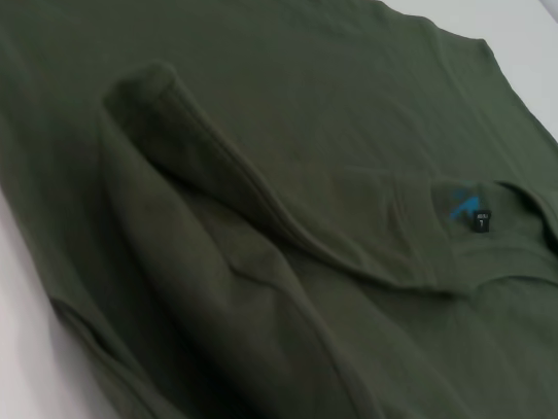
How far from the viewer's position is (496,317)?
0.34 m

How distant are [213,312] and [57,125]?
9.8cm

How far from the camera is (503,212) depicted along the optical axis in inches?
16.58

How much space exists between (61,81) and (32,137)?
3.8 centimetres

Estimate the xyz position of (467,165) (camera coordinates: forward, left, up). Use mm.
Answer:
(438, -130, 31)

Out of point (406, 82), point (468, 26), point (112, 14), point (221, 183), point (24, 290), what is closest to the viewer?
point (24, 290)

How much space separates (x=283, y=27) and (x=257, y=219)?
19.2 cm

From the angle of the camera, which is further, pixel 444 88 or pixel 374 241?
pixel 444 88

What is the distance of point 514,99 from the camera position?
0.59 m

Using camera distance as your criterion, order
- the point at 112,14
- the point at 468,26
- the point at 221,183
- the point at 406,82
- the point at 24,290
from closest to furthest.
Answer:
the point at 24,290
the point at 221,183
the point at 112,14
the point at 406,82
the point at 468,26

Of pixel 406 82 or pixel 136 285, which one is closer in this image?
pixel 136 285

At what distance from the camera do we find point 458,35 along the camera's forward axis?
615 mm

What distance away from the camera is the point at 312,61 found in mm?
400

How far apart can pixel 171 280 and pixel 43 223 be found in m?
0.05

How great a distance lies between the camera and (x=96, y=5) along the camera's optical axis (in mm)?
302

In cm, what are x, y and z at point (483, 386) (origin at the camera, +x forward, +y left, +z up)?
(28.9, -9.3, -8.1)

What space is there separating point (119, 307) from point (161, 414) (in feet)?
0.12

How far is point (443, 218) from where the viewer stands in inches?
14.52

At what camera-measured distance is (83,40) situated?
279 millimetres

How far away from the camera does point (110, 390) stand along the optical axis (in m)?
0.19

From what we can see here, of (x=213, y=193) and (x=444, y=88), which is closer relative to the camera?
(x=213, y=193)

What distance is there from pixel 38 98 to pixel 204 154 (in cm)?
6.8

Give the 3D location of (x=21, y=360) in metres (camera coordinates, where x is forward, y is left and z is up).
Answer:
(0.177, 0.073, -0.043)
